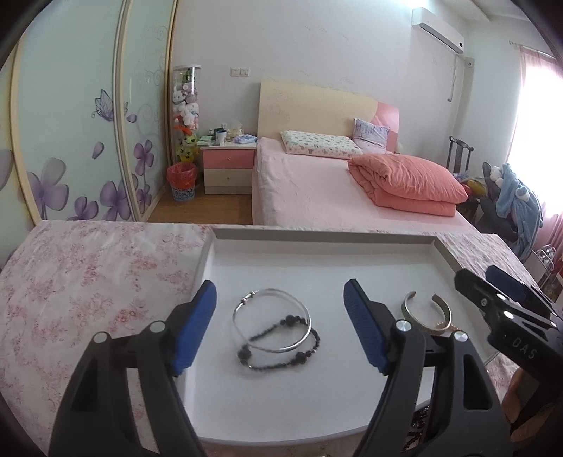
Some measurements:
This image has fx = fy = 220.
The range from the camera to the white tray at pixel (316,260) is 25.5cm.
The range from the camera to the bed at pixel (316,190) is 115.0cm.
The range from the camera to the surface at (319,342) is 17.2cm.
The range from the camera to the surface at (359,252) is 26.9cm.
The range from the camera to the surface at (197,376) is 13.1cm.
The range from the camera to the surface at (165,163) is 184.9cm.
